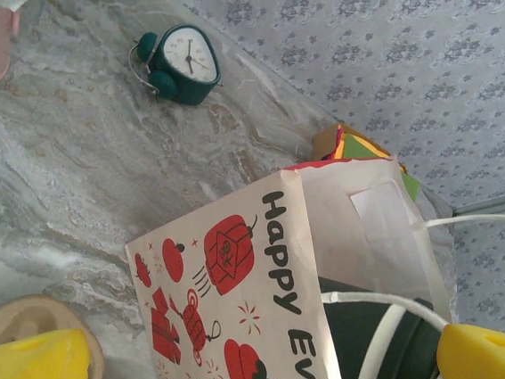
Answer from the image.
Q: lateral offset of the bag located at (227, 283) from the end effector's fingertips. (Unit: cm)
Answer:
2.2 centimeters to the left
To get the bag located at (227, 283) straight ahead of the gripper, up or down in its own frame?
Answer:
down
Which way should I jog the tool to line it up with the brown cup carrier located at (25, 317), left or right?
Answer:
left
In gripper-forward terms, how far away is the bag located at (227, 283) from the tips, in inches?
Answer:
4.8 inches
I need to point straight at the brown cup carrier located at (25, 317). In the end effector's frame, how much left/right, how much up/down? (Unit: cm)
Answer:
19.0 centimeters to the left, 12.3 centimeters down
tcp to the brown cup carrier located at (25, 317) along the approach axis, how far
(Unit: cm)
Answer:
14.5 centimeters
